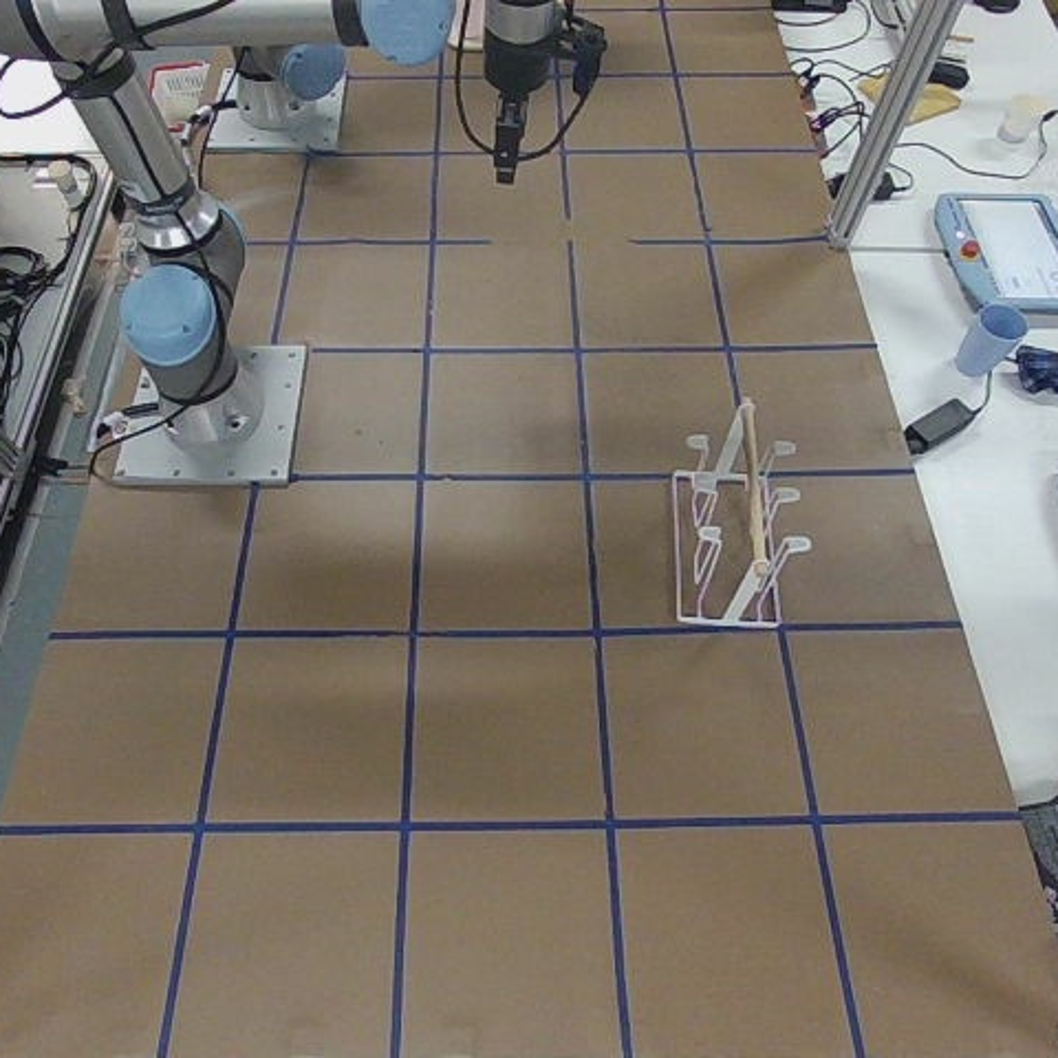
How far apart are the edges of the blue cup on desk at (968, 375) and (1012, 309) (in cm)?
12.1
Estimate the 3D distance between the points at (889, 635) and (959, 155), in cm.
113.9
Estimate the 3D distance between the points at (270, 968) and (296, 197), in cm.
123.2
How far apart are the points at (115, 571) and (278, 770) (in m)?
0.37
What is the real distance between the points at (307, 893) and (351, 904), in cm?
5.1
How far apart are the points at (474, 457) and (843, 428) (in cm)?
55.2
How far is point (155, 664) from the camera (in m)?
1.04
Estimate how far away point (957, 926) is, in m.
0.89
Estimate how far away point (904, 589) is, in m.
1.08
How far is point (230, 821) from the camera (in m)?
0.95
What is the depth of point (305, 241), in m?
1.42
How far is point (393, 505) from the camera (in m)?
1.15
